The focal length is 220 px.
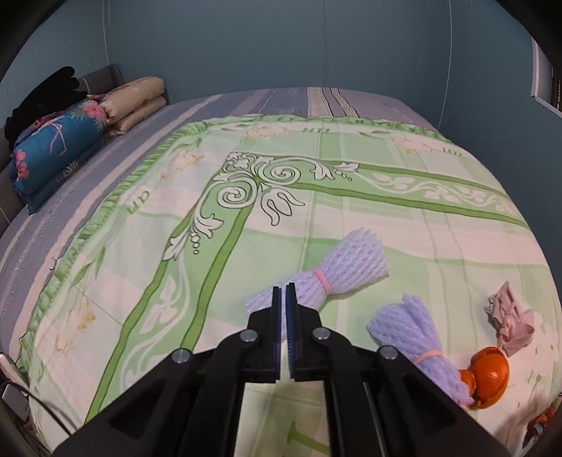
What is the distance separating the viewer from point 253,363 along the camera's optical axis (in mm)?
68

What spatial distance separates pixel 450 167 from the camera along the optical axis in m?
0.329

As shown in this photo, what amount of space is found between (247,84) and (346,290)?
1.529m

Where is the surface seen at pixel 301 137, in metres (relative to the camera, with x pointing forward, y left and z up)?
(0.437, -0.046, 0.222)

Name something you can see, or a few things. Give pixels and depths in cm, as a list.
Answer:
- bed (351, 218): 27.1 cm

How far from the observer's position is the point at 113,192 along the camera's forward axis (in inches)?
14.40

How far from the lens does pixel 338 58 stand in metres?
0.963

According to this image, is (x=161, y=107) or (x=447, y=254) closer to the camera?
(x=447, y=254)

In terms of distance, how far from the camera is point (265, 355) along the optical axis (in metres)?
0.071

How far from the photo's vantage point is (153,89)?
1.060m

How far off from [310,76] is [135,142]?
1.111 meters

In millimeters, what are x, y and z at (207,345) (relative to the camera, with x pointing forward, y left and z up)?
(178, 70, -100)

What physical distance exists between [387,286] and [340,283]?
0.197ft

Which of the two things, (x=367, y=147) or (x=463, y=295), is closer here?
(x=463, y=295)

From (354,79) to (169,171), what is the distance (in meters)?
1.309

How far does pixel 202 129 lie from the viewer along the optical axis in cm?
54.2

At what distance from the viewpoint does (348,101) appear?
0.836 meters

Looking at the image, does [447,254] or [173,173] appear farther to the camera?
[173,173]
